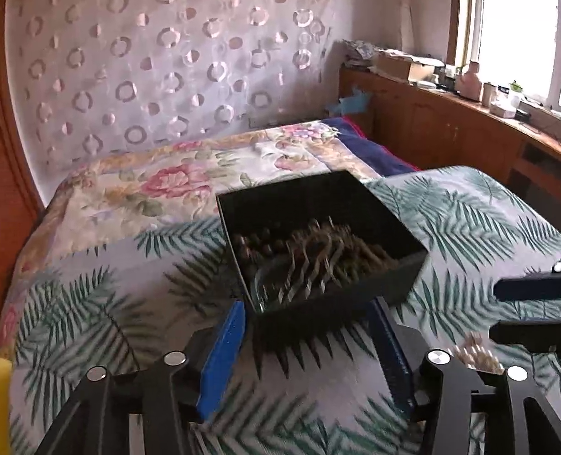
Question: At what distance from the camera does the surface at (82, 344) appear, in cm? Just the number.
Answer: 18.0

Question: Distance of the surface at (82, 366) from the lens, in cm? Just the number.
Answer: 16.4

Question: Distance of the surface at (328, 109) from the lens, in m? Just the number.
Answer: 1.851

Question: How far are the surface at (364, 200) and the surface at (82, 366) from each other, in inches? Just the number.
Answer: 11.1

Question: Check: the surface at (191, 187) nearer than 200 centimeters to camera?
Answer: yep

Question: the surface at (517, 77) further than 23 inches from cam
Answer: yep

